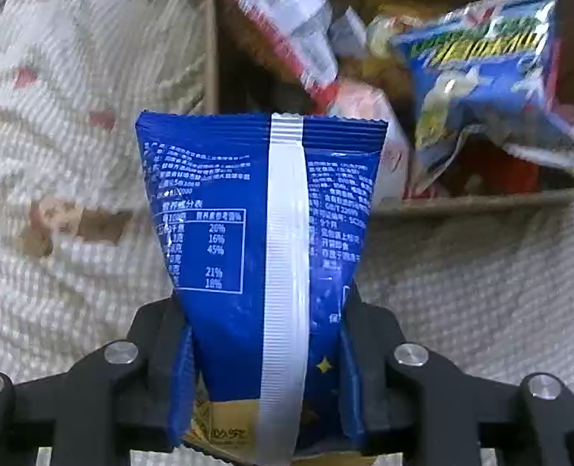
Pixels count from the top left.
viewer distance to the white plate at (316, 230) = Not in frame.
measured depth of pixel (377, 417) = 7 centimetres.
